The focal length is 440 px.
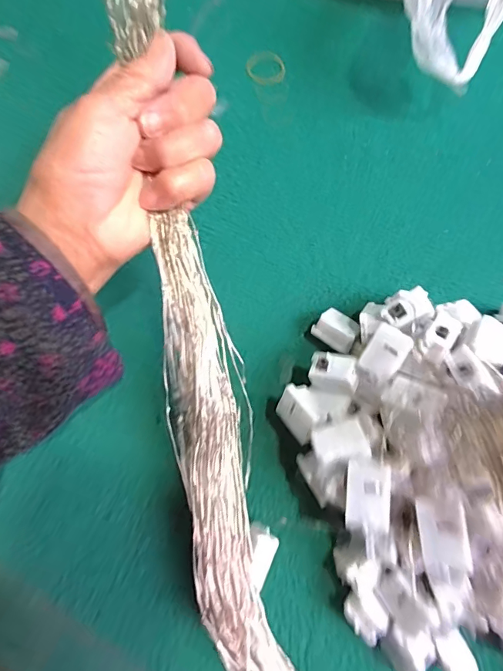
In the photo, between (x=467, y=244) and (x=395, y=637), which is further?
(x=467, y=244)

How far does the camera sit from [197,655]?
0.803 feet

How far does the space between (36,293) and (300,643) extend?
221 millimetres

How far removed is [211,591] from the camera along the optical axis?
22.5 centimetres

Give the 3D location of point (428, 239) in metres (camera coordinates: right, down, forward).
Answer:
(0.124, -0.067, 0.297)

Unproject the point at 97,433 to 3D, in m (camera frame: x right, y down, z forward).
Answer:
(-0.094, 0.060, 0.285)

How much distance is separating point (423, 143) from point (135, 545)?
0.33 meters

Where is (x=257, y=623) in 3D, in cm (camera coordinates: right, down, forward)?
(0.4, 13.8, 22.3)

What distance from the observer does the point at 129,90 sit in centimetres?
21.1

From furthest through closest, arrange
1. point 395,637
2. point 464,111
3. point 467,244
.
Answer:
point 464,111 → point 467,244 → point 395,637

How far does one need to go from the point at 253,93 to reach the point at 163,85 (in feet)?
0.48

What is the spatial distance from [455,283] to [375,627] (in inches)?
7.95

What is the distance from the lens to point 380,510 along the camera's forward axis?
199 mm

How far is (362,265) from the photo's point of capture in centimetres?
29.7

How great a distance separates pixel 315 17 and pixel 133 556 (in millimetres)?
430

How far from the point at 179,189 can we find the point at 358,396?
14.5 cm

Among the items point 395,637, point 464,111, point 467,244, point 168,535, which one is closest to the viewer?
point 395,637

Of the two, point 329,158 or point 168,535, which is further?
point 329,158

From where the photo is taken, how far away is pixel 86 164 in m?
0.20

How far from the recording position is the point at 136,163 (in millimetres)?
226

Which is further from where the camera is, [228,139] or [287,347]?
[228,139]

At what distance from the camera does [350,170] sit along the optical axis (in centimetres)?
31.9

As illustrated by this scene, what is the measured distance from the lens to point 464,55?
0.29m
